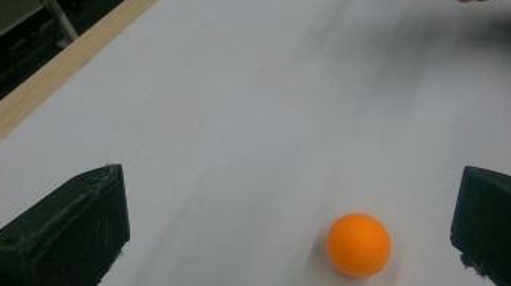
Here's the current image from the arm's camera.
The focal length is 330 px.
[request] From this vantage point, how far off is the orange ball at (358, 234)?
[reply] About 8.0 in from the camera.
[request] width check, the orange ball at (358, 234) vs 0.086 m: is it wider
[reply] No
